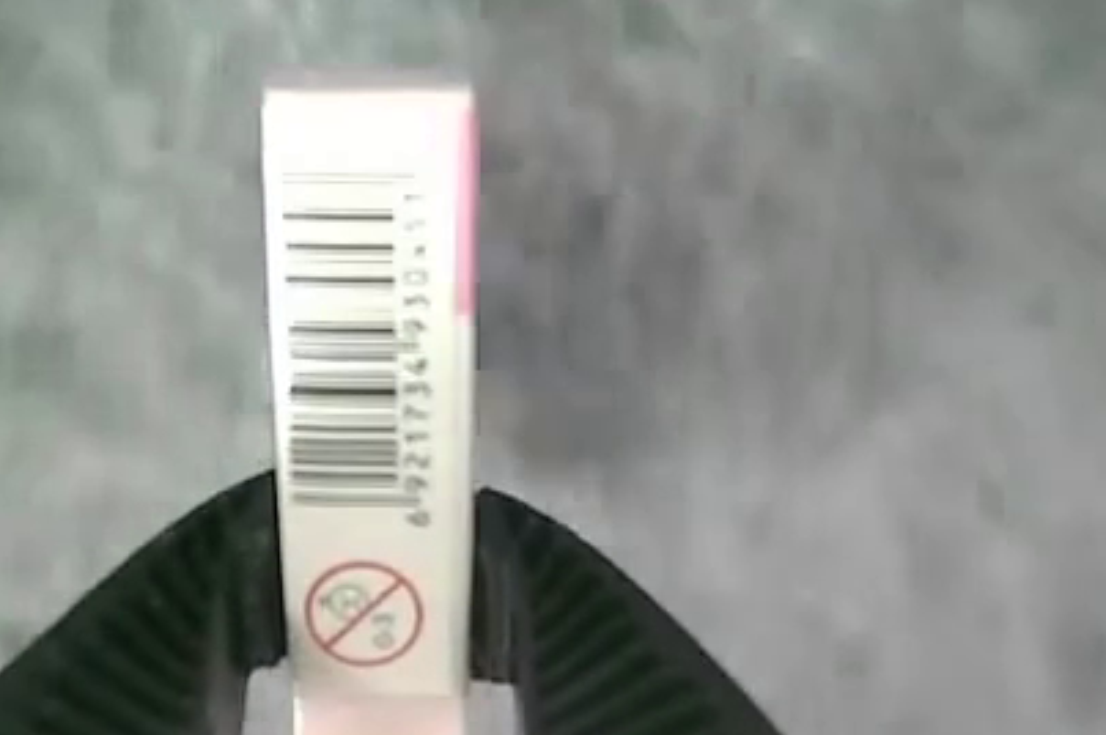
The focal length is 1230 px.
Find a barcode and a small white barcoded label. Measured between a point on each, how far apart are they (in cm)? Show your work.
Barcode: pixel (336, 229), depth ≈ 10.3 cm
Small white barcoded label: pixel (371, 163), depth ≈ 10.1 cm
Offset in the image plane ≈ 0.6 cm
Depth offset = 10.3 − 10.1 = 0.2 cm
Distance = √(offset in the image plane² + depth offset²) = √(0.6² + 0.2²) = 0.6 cm
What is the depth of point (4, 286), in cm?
14.0
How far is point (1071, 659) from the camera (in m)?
0.16
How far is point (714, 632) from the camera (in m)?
0.16
